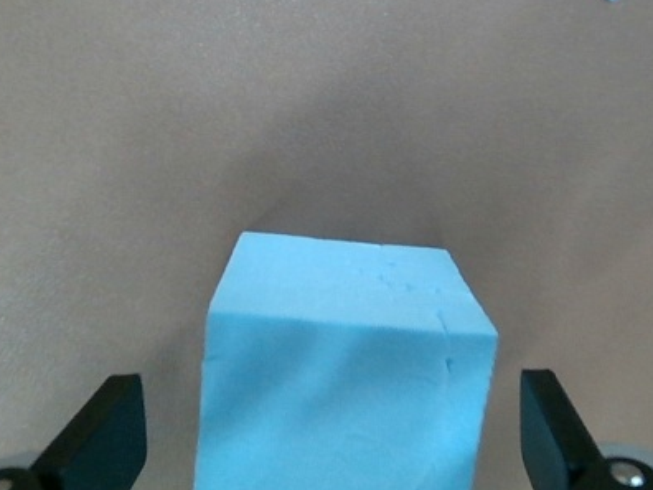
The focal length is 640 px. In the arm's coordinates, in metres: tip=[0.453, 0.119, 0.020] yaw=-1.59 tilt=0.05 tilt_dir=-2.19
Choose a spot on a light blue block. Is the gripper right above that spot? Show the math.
Light blue block: at (350, 353)
Where the gripper would land: (332, 383)
Error right in the image ≈ 0.005 m
Error up in the image ≈ 0.024 m
Image right, in the arm's axes = (cos(yaw), sin(yaw)) = (cos(-1.59), sin(-1.59)) = (-0.019, -1.000)
Image up, in the arm's axes = (-sin(yaw), cos(yaw)) = (1.000, -0.019)
Move = error right * image right + error up * image up = 0.005 * (-0.019, -1.000) + 0.024 * (1.000, -0.019) = (0.024, -0.005) m
Target = tip + move = (0.453, 0.119) + (0.024, -0.005) = (0.477, 0.114) m
Length of the move = sqrt(0.024^2 + (-0.005)^2) = 0.025 m
Lined up (within 0.02 m)? 0.025 >= 0.02, so no
